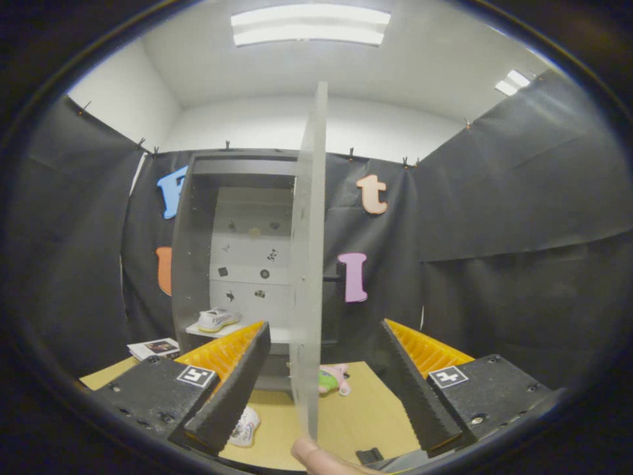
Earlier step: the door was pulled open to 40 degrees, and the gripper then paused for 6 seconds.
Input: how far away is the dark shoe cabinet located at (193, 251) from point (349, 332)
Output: 91.0 cm
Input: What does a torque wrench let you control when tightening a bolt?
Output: It lets you control how much turning force is applied to the bolt.
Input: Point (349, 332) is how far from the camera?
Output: 105.0 cm
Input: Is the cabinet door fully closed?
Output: No, the cabinet door is standing open.
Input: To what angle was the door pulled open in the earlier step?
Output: The door was pulled open to 40 degrees.
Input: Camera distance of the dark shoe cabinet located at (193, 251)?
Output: 64.3 cm
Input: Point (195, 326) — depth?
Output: 56.7 cm
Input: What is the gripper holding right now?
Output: Nothing
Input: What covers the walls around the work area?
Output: Black cloth or sheeting covers the lower part of the walls.
